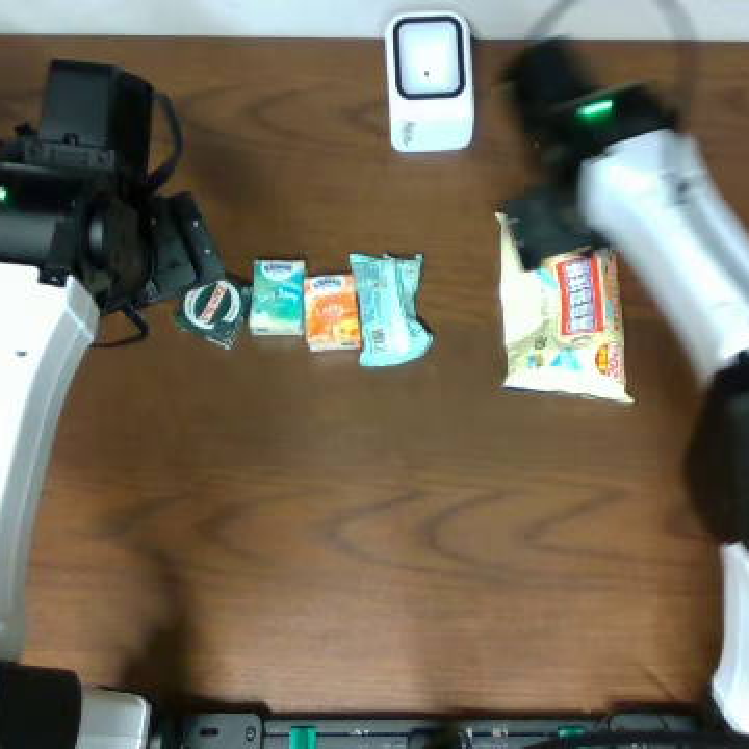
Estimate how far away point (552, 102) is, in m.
0.689
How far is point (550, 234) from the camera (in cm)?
80.7
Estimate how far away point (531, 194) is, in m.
0.814
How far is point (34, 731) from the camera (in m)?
0.432
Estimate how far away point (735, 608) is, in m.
0.631
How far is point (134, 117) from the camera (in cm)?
54.8
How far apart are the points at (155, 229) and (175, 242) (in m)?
0.016
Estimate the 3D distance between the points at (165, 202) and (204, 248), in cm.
4.3
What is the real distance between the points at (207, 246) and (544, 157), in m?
0.243
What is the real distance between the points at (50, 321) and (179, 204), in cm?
24.8
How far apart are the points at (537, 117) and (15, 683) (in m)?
0.525
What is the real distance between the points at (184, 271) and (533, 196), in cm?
32.1
